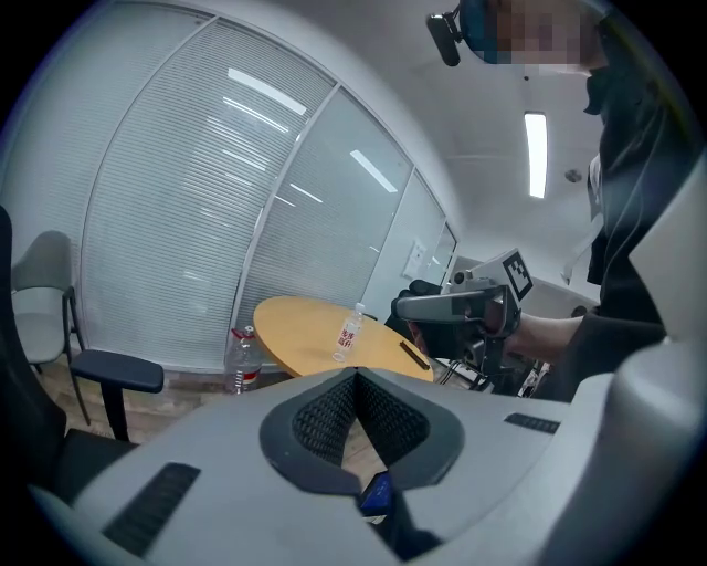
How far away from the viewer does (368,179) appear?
1270 mm

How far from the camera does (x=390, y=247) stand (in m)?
1.67

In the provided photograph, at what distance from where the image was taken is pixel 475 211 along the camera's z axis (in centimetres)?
255.7

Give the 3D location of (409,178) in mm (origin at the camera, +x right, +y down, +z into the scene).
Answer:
(582, -1139, 1547)

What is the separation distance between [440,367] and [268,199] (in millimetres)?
3452

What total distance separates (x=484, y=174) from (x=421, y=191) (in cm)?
120.7

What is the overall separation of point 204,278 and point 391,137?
1.89m

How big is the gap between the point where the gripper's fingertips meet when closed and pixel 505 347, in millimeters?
190

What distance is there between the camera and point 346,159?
1.10 meters

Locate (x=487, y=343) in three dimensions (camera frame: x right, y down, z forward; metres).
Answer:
(0.163, 0.070, 0.167)

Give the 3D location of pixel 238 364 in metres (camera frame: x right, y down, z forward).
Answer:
(-0.732, 0.495, 0.874)

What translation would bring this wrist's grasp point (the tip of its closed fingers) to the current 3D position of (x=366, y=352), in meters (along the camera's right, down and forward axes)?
(0.046, 0.250, 0.623)

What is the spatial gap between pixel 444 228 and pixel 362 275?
1.72 metres

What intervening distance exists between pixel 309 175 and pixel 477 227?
3.00 meters

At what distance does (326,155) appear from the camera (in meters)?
1.00

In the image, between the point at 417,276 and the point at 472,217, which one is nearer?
the point at 417,276

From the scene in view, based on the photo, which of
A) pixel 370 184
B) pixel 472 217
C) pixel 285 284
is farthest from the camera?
pixel 472 217

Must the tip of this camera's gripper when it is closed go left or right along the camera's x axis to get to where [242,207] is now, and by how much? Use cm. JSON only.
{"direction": "left", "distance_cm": 66.5}

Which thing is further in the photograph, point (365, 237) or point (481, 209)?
point (481, 209)

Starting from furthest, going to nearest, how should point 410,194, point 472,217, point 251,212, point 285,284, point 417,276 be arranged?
point 472,217, point 417,276, point 410,194, point 285,284, point 251,212

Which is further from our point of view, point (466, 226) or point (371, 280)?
point (466, 226)

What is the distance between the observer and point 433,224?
81.62 inches

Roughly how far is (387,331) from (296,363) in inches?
32.80

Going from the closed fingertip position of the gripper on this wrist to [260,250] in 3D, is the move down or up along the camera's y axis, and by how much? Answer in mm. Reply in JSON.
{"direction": "up", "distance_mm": 277}

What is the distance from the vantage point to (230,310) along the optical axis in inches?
37.41

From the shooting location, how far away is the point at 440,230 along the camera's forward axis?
2232 mm

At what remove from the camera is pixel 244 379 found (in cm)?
87.1
